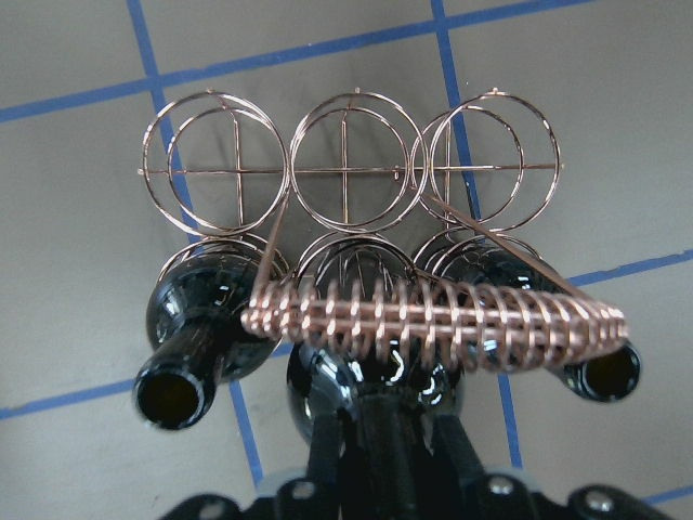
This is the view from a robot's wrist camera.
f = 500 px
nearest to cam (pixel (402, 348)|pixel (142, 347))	pixel (402, 348)
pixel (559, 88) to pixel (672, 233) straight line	16.9 centimeters
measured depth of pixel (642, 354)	46.8 centimeters
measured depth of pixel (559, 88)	42.3 centimeters
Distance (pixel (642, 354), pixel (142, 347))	45.2 centimeters
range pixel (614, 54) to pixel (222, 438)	47.2 centimeters
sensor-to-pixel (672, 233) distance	45.3 centimeters
